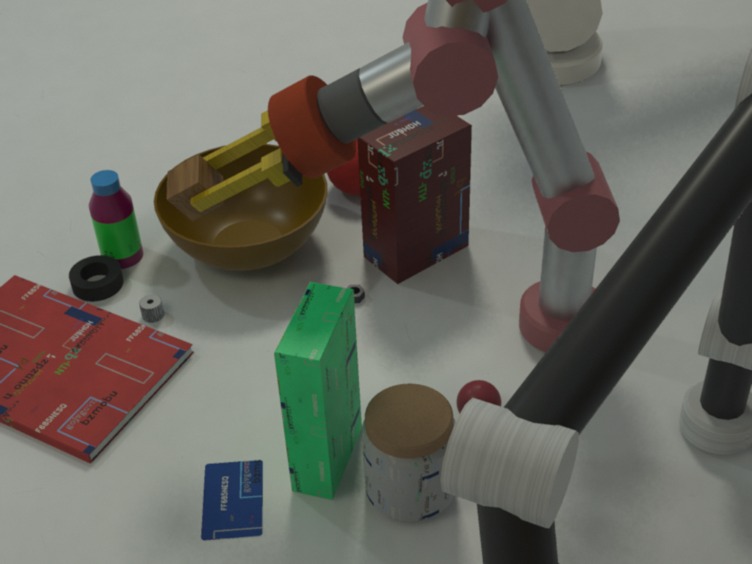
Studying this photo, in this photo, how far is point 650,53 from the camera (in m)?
1.586

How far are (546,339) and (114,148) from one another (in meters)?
0.643

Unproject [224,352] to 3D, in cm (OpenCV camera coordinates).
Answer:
(-15.6, 7.3, 116.4)

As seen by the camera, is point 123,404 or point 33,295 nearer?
point 123,404

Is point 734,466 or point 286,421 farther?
point 734,466

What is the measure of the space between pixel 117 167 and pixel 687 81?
76.5cm

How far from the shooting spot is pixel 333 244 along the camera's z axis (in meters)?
1.291

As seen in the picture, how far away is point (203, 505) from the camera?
39.99 inches

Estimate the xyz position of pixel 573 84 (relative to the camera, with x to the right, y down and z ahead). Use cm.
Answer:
(26.9, -26.9, 153.3)

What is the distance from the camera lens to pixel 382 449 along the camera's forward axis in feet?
3.089

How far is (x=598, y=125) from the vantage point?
1.456 meters

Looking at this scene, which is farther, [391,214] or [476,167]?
[476,167]

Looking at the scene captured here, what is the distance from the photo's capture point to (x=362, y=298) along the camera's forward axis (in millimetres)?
1215

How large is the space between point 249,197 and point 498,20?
0.508 meters

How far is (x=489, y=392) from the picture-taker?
1.055 m

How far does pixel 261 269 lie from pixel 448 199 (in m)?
0.225

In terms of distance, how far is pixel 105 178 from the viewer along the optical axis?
121.4 cm

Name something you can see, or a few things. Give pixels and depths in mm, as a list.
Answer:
- box (319, 389): 921 mm
- jar (406, 451): 932 mm
